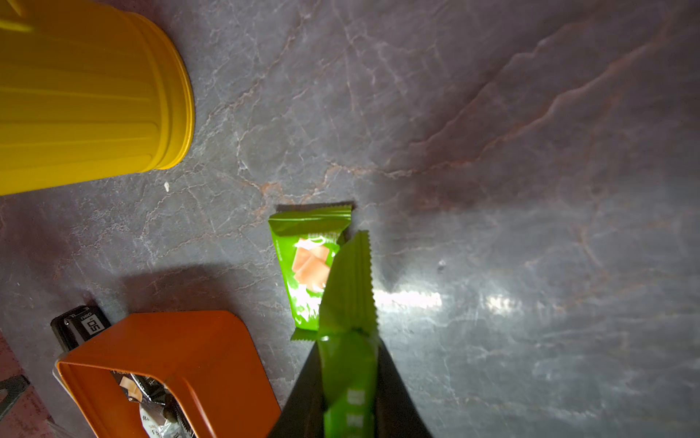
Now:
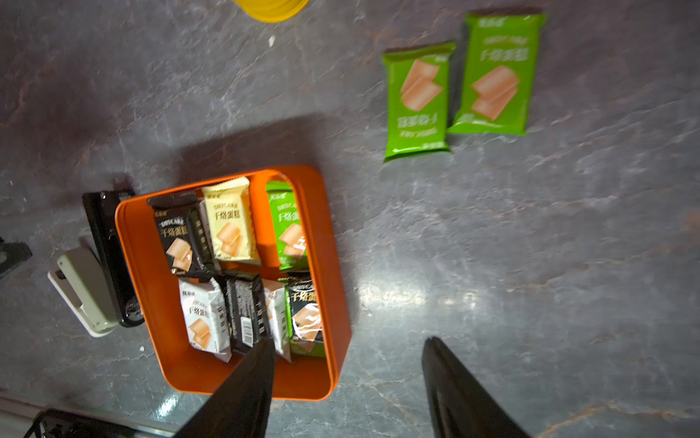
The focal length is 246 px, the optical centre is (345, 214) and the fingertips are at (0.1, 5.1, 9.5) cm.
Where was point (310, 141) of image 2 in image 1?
[226, 288]
